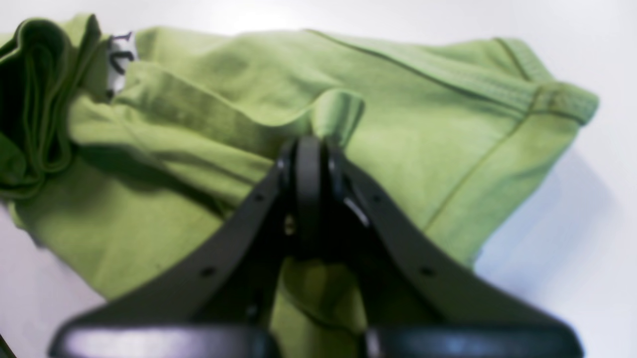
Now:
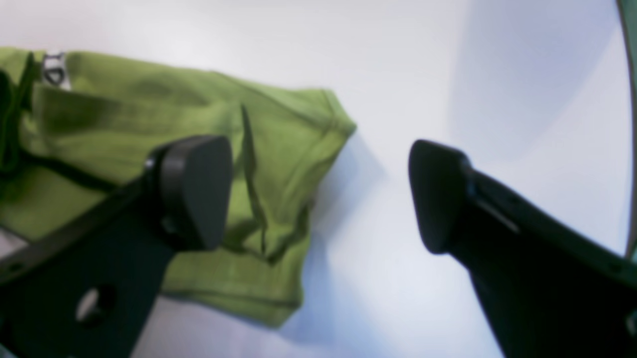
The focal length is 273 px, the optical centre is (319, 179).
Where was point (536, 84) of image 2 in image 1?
out of view
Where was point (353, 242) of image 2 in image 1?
hidden
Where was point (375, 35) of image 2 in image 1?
out of view
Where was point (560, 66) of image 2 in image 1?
out of view
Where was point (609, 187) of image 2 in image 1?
out of view
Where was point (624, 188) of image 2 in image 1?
out of view
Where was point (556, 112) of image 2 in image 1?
out of view
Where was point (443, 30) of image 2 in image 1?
out of view
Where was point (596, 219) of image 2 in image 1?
out of view
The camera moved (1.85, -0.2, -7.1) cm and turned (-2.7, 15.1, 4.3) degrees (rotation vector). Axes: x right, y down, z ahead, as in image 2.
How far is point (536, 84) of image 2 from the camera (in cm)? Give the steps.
Same point in image 1: out of view, so can't triangulate
Estimated depth ≈ 20.8 cm
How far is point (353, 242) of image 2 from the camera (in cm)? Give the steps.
Same point in image 1: hidden, so can't triangulate
Estimated depth ≈ 19.7 cm
